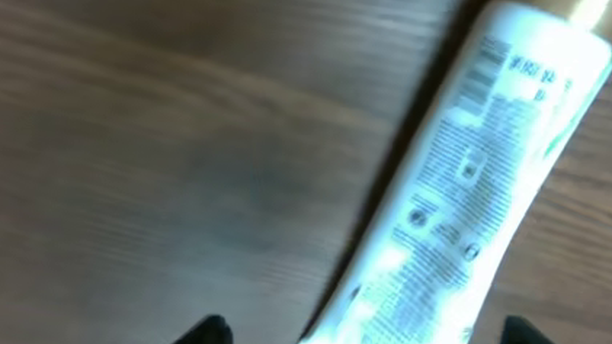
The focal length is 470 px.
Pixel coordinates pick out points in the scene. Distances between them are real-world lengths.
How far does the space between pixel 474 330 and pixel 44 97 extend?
22.8cm

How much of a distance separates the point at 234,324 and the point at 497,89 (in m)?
0.169

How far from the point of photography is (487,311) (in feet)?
0.764

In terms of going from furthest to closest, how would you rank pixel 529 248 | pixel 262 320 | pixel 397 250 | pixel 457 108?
pixel 262 320 > pixel 529 248 > pixel 397 250 > pixel 457 108

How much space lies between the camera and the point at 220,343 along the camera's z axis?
8.9 cm

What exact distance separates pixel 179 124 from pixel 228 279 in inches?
3.07

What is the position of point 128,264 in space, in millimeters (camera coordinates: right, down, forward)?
(-83, 44, 232)

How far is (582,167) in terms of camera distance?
204 millimetres

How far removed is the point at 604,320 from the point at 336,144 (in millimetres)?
171

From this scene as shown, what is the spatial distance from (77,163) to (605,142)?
23.4cm

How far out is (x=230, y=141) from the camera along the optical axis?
208mm

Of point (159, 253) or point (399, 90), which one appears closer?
point (399, 90)

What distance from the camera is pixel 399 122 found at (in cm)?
20.1

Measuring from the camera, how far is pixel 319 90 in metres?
0.199

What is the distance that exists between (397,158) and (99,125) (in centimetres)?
12.8

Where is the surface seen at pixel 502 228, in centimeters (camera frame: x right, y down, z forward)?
(7.0, 2.0, 16.1)

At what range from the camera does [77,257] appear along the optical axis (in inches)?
9.12

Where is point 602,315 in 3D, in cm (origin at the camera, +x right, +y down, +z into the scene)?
(15.6, 7.6, 23.1)

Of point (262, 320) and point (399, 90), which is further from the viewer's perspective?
point (262, 320)

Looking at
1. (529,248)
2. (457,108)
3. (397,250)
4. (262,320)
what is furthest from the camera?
(262,320)

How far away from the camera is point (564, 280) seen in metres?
0.225

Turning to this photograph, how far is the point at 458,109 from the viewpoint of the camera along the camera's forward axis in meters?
0.166
